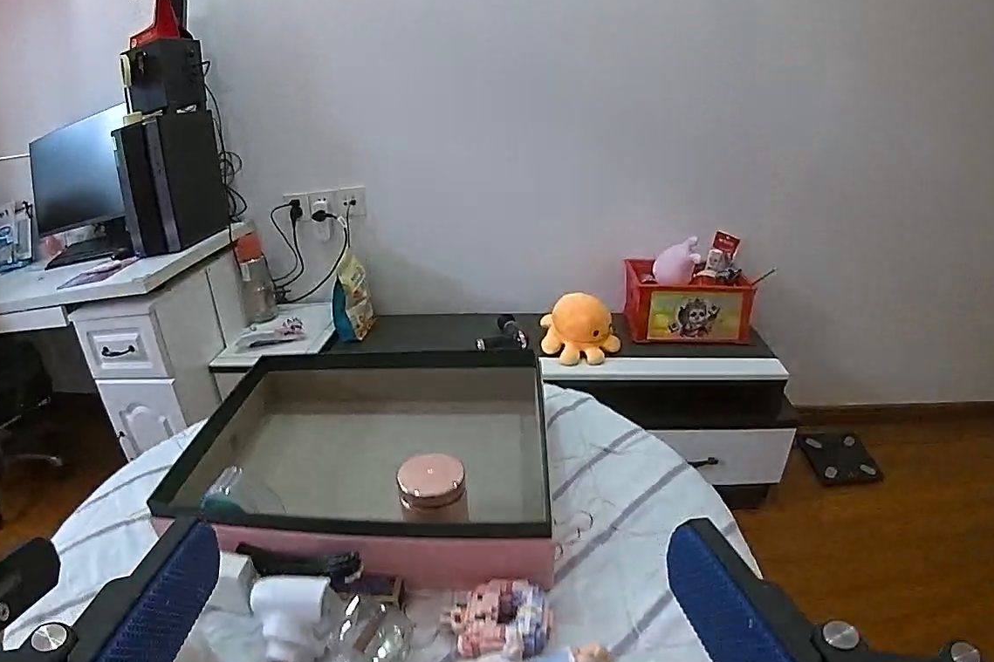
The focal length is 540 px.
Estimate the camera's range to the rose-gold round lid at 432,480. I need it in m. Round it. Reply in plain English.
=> In camera coordinates, the rose-gold round lid at 432,480 has a depth of 0.3m.
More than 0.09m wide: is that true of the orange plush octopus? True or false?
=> True.
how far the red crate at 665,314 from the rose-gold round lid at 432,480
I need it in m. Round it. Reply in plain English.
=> The straight-line distance between the red crate at 665,314 and the rose-gold round lid at 432,480 is 1.1m.
